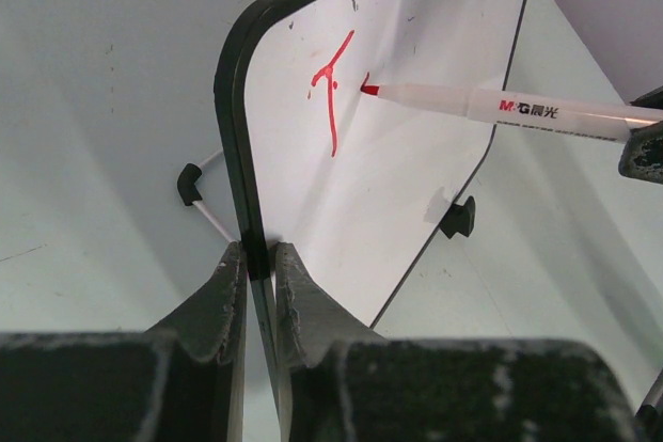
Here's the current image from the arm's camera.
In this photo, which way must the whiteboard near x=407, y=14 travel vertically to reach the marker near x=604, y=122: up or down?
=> Down.
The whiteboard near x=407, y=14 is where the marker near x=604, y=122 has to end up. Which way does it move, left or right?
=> Left.
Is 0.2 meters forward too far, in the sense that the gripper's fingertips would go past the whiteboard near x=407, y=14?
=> Yes.
